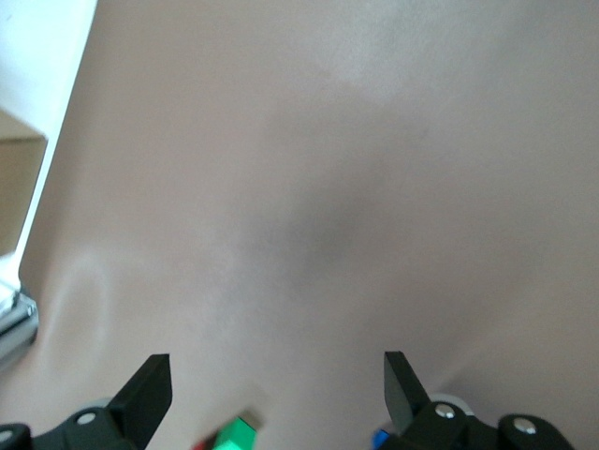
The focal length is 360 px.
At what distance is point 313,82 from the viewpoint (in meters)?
0.324

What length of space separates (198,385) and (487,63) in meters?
0.475

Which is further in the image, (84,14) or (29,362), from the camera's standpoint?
(29,362)

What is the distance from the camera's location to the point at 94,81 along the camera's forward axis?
344 mm

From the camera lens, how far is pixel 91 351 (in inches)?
18.26

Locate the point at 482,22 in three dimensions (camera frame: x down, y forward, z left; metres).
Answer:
(-0.167, 0.293, -0.147)

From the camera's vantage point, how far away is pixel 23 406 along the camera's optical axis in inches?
20.24

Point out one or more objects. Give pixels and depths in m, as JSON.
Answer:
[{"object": "green cube", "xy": [239, 435], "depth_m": 0.461}]

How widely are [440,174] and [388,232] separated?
0.074m

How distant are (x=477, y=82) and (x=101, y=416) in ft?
1.123

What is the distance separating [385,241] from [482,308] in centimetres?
12.9

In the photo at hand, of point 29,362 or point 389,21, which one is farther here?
point 29,362

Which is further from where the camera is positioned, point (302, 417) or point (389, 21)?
point (302, 417)

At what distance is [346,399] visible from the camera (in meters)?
0.446

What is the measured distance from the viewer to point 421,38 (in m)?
0.302

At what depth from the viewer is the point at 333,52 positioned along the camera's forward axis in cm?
31.3

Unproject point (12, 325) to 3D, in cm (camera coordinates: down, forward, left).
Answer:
(11.9, 42.9, 34.6)

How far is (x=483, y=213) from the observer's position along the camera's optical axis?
346 mm
